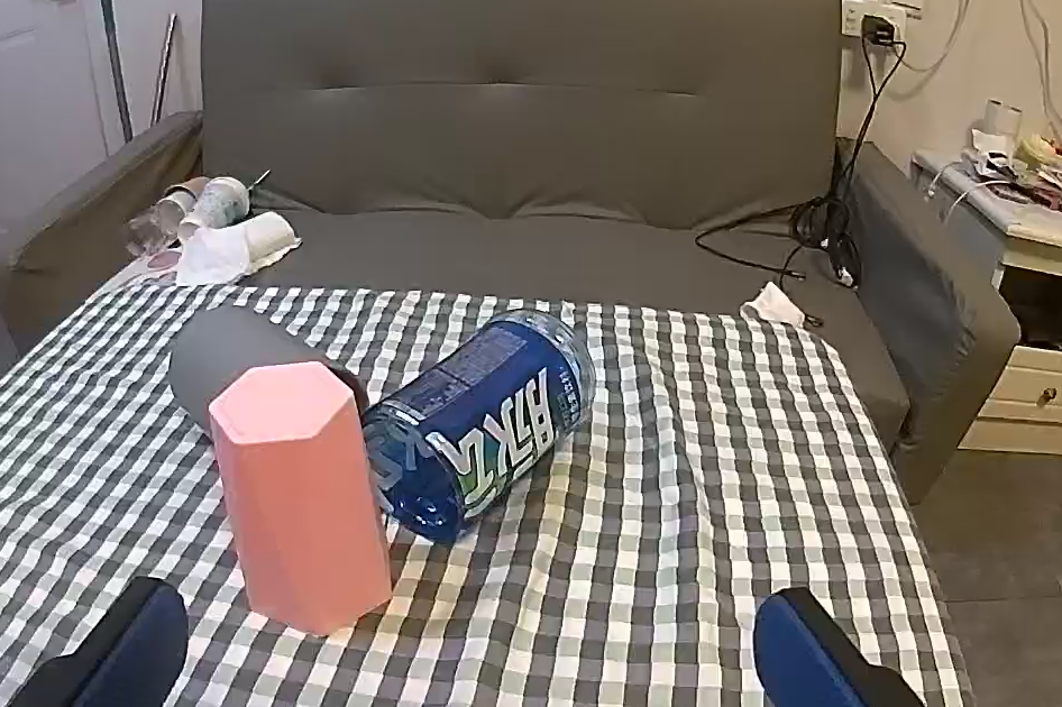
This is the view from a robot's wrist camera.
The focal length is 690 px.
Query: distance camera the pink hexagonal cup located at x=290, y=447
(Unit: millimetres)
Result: 220 millimetres
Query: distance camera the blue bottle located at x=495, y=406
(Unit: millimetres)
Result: 288 millimetres
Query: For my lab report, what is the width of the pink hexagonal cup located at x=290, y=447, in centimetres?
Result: 5.4 centimetres
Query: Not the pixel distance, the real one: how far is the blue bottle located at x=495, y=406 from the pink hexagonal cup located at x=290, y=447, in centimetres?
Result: 9.7 centimetres
